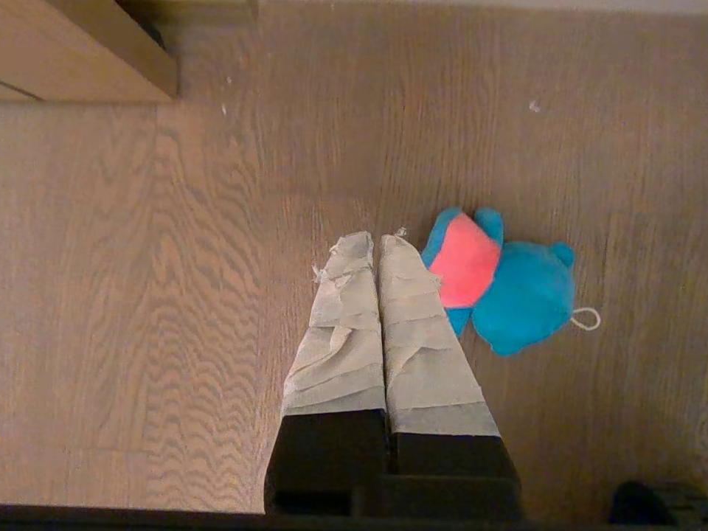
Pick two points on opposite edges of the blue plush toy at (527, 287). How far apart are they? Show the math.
Actual span ~ 12.3 cm
Opposite edges: (497, 353), (547, 246)
Span in pixels = sqrt((547 - 497)**2 + (353 - 246)**2) = 118 px
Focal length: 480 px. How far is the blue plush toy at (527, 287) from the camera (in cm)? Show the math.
Distance from the camera = focal length * actual span / span in pixels = 480 * 12.3 / 118 = 50.0 cm
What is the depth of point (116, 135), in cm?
55.0
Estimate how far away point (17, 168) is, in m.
0.56
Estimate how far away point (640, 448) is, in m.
0.55
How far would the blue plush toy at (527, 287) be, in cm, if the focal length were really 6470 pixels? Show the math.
Distance from the camera = focal length * actual span / span in pixels = 6470 * 12.3 / 118 = 674.4 cm
